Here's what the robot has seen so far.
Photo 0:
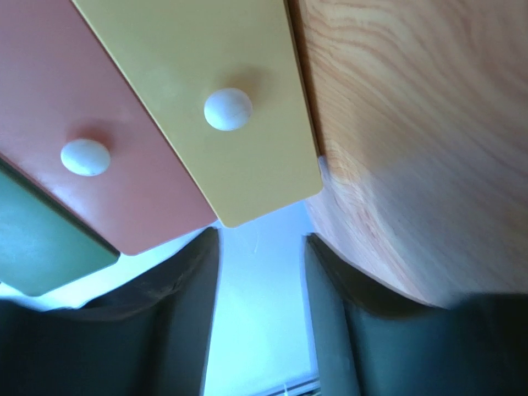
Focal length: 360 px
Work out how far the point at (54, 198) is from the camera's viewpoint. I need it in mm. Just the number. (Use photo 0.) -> 186
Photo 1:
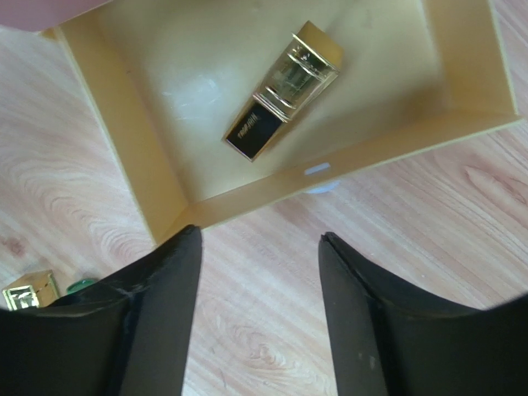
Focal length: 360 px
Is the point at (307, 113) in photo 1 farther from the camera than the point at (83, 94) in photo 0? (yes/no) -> yes
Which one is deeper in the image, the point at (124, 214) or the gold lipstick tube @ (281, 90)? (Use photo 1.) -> point at (124, 214)
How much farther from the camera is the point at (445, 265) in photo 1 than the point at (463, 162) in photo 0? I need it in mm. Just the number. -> 170
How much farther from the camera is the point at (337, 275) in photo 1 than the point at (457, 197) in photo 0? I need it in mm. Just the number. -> 31
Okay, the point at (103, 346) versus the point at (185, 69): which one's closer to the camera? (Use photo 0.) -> point at (103, 346)
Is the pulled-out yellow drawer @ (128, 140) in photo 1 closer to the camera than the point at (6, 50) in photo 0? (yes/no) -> no
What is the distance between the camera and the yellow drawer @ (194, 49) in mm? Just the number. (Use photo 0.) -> 133
